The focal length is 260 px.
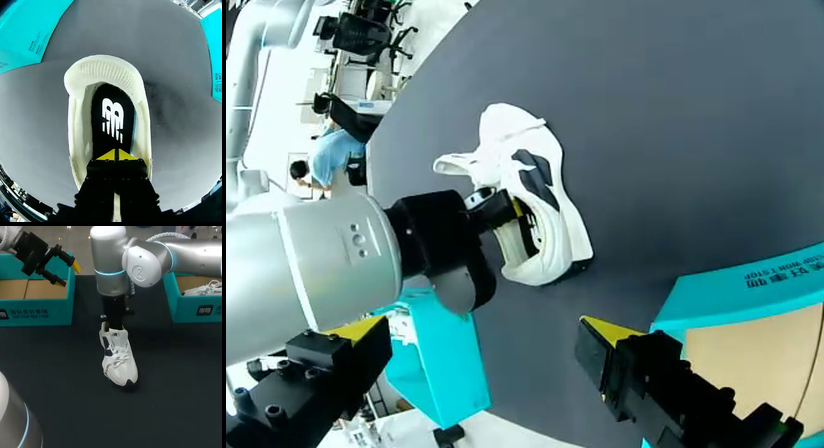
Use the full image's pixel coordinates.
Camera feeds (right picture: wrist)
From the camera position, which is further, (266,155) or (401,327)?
(266,155)

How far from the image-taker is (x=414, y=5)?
7.496 feet

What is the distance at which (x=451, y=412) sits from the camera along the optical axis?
0.438m

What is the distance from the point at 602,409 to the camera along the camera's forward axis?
1.097 ft

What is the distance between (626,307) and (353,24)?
3215 mm

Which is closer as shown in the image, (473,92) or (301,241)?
(301,241)

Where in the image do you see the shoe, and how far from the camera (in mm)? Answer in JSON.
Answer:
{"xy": [530, 196], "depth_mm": 310}

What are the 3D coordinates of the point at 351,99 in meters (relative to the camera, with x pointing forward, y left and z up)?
(2.841, 2.408, 1.815)

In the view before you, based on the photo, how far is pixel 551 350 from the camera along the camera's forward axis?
403 millimetres

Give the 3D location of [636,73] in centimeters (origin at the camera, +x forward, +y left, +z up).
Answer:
(28.4, -15.5, 19.6)

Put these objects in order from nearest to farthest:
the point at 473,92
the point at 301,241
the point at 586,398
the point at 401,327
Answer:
the point at 301,241
the point at 586,398
the point at 473,92
the point at 401,327

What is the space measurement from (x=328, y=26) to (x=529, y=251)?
2.921 meters

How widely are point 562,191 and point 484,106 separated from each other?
252 millimetres

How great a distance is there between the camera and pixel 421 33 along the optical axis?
7.016 feet

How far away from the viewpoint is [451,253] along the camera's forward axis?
0.210 m

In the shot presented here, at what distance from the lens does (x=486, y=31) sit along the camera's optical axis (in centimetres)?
45.4

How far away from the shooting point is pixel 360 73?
3.105m

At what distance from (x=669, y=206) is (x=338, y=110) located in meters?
2.232
